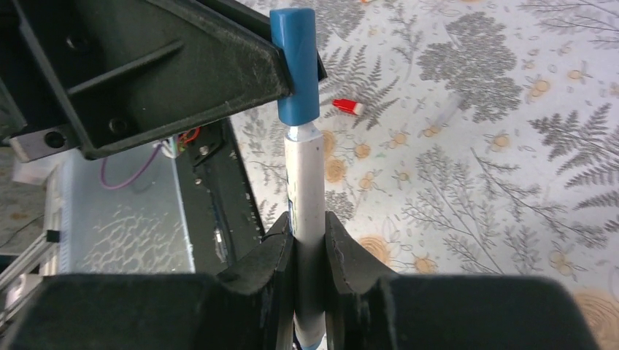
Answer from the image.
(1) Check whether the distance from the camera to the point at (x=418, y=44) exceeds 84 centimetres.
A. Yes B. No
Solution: B
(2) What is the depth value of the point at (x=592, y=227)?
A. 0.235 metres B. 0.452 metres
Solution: A
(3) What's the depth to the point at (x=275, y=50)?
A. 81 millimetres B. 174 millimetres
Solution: A
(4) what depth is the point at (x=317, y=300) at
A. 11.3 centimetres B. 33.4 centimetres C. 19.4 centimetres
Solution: A
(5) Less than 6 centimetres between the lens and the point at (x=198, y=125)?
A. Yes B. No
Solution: B
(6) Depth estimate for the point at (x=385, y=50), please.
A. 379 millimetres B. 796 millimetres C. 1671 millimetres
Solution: A
